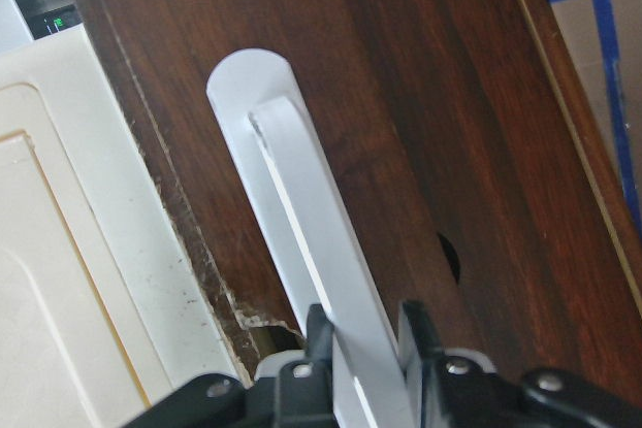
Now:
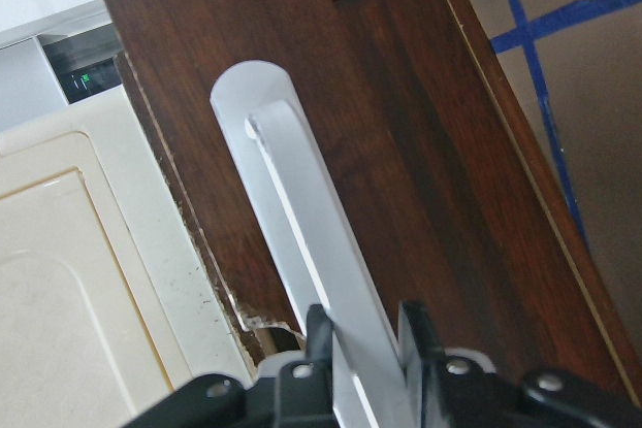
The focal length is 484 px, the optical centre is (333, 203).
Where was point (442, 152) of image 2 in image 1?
[481, 122]
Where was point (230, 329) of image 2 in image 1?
[221, 335]
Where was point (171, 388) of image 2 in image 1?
[149, 402]
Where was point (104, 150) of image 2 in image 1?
[59, 108]
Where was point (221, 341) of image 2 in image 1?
[209, 349]
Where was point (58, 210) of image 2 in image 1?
[0, 185]
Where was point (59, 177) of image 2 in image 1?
[0, 143]
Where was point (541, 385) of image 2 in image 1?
on the gripper
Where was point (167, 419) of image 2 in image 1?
on the gripper
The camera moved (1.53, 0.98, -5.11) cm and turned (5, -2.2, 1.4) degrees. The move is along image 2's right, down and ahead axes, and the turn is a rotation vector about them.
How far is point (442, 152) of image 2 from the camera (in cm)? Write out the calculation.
In image 1: (481, 122)
Lens distortion: small
Corrected for the turn = (481, 122) rotated by (-5, 2.2, -1.4) degrees = (498, 160)
Disparity in x = 498 - 442 = 56 px
Pixels from centre = 498 - 333 = 165 px
Depth = (focal length · move right - pixels from centre · move ahead) / disparity = (484 · 1.53 - 165 · (-5.11)) / 56 = (740.52 - (-843.15)) / 56 = 1583.67 / 56 = 28.3 cm
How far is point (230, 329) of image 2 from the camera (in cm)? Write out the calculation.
In image 1: (221, 335)
Lens distortion: small
Corrected for the turn = (221, 335) rotated by (-5, 2.2, -1.4) degrees = (241, 383)
Disparity in y = 383 - 329 = 54 px
Pixels from centre = 383 - 203 = 180 px
Depth = (focal length · move down - pixels from centre · move ahead) / disparity = (484 · 0.98 - 180 · (-5.11)) / 54 = (474.32 - (-919.8)) / 54 = 1394.12 / 54 = 25.8 cm
